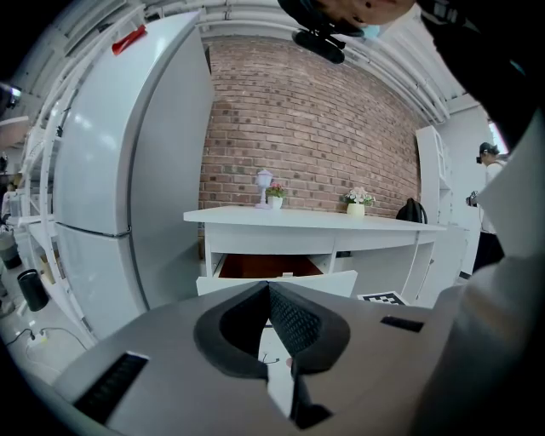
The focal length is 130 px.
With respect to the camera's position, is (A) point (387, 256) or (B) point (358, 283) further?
(B) point (358, 283)

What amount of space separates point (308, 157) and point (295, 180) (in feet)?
0.661

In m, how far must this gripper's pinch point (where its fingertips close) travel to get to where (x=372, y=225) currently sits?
0.279

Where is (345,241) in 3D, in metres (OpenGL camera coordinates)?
(0.203, -0.061, -0.326)

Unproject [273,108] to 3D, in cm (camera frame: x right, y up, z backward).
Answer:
(1.6, 78.9, -75.8)

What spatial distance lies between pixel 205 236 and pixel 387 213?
149.4cm

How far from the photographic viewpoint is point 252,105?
2.408 feet

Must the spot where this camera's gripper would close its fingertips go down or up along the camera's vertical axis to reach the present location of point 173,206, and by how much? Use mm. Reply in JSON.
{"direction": "up", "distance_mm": 104}

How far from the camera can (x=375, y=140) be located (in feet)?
3.012

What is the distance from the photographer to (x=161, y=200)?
1.182 feet

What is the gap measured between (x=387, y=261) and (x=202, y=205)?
1228 mm

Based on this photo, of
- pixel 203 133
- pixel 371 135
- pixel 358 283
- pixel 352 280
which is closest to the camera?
pixel 352 280

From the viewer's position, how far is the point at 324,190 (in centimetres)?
88.8

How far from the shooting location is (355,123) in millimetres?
866

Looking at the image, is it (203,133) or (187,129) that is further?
(203,133)

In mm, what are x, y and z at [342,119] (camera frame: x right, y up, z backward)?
(593, 832, -843)

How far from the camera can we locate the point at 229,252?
0.276 meters

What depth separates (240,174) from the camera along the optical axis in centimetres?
78.9

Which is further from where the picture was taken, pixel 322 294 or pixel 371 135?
pixel 371 135

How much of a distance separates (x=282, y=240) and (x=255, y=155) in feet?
2.274

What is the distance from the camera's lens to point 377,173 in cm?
95.7

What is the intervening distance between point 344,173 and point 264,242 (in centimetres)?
93.9

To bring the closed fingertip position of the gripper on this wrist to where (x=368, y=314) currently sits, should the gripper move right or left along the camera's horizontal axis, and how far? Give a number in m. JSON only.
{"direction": "right", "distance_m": 0.040}

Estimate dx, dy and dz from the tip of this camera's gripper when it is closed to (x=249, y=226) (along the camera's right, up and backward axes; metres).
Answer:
(-0.053, 0.039, -0.160)

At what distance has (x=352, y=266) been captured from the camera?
89.3cm

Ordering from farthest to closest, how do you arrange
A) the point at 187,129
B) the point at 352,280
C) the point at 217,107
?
the point at 217,107
the point at 187,129
the point at 352,280

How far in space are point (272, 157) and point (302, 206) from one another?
1.268 feet
